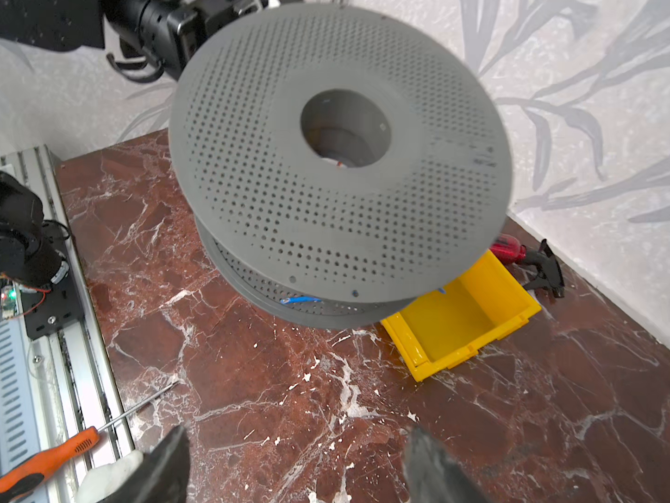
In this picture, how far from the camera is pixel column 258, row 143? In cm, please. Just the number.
17.9
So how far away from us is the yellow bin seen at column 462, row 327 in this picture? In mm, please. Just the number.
499
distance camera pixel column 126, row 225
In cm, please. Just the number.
50.7
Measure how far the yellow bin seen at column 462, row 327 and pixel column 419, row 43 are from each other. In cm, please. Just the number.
38.6
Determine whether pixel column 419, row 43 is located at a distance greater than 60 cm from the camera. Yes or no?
no
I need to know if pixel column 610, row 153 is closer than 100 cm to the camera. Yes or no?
yes
